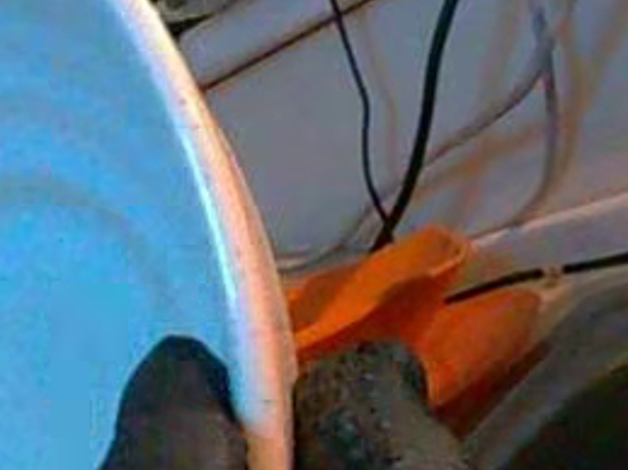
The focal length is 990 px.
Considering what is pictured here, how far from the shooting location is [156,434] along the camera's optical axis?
0.246 feet

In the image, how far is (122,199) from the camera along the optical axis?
5.24 inches

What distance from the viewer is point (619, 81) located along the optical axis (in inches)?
20.97

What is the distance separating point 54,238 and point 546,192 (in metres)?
0.472

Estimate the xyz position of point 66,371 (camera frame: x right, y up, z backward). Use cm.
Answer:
(-3.8, -2.1, -14.5)

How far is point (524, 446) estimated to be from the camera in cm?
39.3

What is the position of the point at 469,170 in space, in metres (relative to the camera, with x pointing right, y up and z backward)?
(0.092, 0.038, -0.599)

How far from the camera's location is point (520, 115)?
1.863 feet

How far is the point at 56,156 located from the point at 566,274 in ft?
1.536

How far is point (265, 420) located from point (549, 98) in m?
0.501

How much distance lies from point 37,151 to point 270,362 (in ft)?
0.237

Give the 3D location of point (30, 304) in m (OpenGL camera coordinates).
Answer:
(-0.045, -0.011, -0.148)

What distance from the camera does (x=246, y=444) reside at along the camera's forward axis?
0.080 meters

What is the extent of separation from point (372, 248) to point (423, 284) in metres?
0.200

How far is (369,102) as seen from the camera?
1.997 ft

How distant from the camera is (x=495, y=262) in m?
0.606

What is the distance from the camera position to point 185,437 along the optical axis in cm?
7.5
